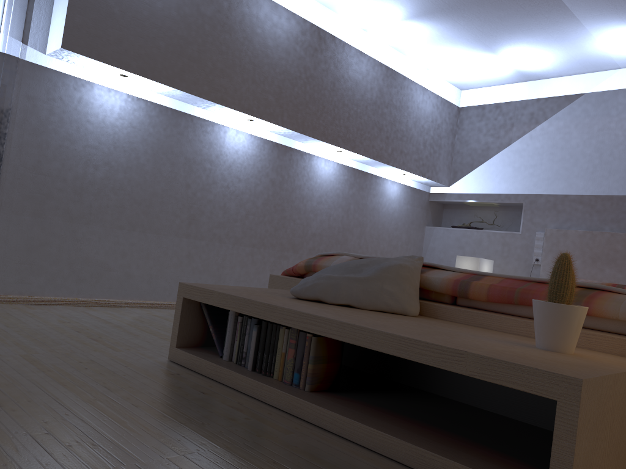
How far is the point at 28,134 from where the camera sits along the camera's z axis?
2.94 meters

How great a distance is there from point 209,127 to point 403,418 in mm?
2730

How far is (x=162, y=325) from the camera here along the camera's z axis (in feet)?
9.50

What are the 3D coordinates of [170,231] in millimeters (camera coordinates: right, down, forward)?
(-940, -18, 3586)

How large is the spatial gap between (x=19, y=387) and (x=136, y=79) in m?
2.17

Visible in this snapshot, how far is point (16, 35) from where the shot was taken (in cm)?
286

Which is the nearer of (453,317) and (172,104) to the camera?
(453,317)

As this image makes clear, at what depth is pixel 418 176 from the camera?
203 inches

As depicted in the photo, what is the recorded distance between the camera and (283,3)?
3.85 m

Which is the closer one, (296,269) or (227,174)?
(296,269)

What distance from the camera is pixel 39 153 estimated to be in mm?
2985

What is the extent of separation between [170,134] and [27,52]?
3.05 feet

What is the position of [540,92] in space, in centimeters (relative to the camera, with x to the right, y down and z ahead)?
(210, -131, 500)

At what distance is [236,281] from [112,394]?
243 cm

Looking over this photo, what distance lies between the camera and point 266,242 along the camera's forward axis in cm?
417

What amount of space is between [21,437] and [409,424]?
0.94m

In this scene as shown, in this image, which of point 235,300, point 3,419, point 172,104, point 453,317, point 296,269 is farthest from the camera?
point 172,104

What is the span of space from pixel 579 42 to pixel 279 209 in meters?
2.64

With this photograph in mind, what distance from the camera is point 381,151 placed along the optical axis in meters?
4.73

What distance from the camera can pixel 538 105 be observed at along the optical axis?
4993 mm

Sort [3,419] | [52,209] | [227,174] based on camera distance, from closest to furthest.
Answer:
[3,419] → [52,209] → [227,174]

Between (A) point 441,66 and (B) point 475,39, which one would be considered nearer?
(B) point 475,39

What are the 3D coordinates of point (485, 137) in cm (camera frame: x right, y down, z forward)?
(169, -96, 534)
